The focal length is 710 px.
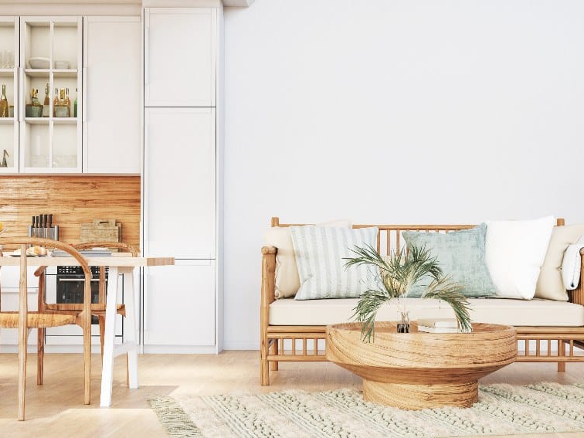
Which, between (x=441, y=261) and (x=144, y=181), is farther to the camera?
(x=144, y=181)

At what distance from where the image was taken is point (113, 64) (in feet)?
16.4

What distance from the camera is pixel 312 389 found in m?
3.42

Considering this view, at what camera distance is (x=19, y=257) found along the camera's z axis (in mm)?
2984

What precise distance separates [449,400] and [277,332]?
98cm

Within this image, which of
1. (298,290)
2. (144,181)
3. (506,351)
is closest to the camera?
(506,351)

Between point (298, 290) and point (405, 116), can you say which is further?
point (405, 116)

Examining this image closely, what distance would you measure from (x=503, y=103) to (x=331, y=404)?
116 inches

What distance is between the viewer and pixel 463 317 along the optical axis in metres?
2.83

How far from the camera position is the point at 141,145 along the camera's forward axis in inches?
191

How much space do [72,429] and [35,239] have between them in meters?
0.74

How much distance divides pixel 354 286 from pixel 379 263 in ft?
2.72

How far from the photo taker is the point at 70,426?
270cm

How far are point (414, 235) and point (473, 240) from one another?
33 cm

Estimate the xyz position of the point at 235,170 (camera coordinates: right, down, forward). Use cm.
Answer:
(-40, -35, 512)

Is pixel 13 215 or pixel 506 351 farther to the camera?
pixel 13 215

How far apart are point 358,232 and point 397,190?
3.72ft

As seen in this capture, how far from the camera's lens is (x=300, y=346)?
4.95 meters

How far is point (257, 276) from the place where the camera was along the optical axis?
5.09 meters

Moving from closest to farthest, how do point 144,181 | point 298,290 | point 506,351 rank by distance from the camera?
point 506,351
point 298,290
point 144,181

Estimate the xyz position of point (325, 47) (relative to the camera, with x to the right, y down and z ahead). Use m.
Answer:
(0.24, -1.24, 5.17)

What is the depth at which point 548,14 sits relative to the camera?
5.10 metres

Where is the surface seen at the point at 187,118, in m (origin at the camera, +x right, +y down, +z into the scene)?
(-0.71, -0.68, 4.85)
